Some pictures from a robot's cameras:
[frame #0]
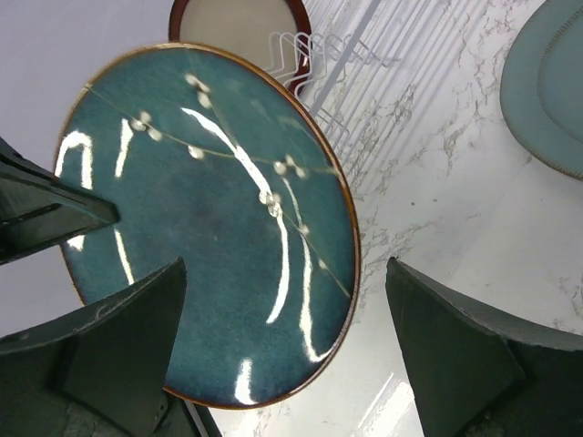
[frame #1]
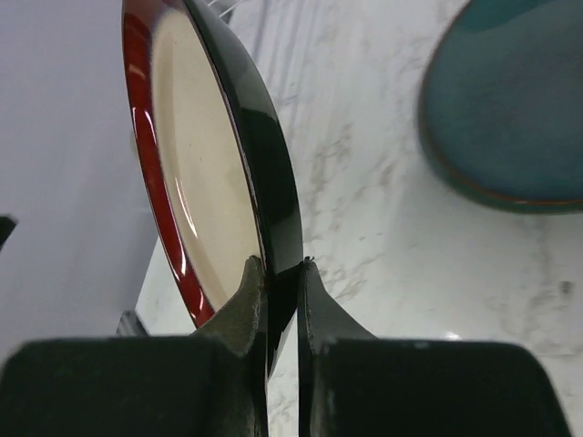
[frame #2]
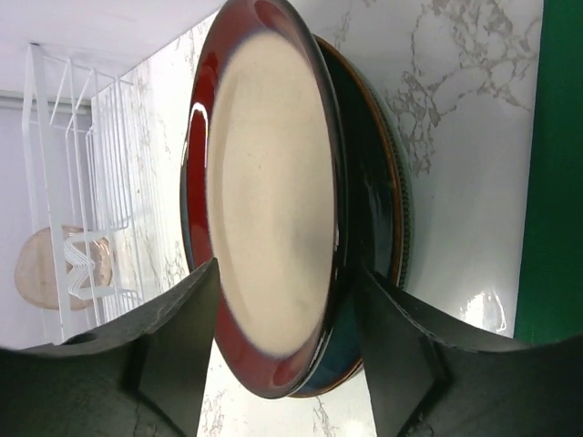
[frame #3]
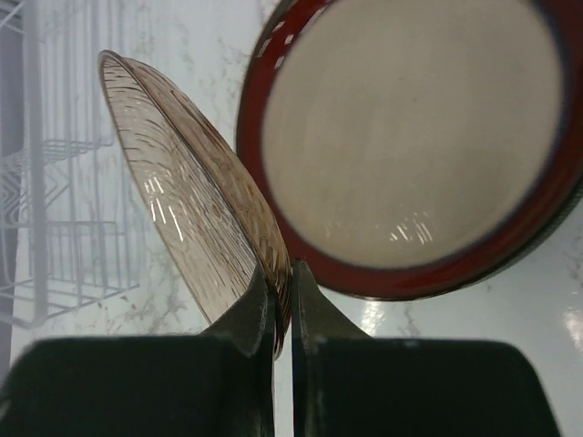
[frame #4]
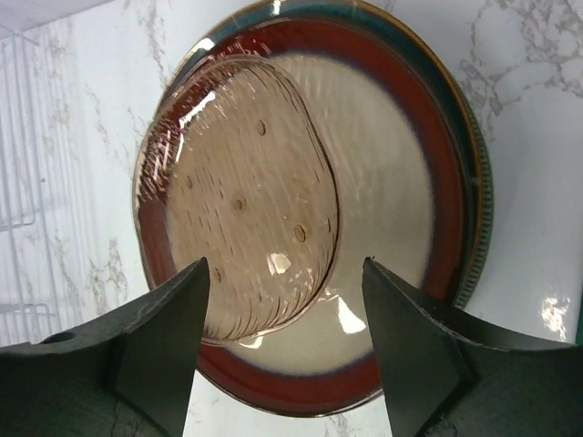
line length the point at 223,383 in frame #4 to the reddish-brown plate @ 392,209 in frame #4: 13.5 centimeters
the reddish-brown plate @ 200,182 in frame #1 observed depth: 22.3 centimeters
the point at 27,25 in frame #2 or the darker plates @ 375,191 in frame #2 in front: the darker plates @ 375,191 in frame #2
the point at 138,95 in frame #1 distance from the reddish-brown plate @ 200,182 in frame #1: 7.3 centimeters
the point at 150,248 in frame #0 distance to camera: 23.6 centimeters
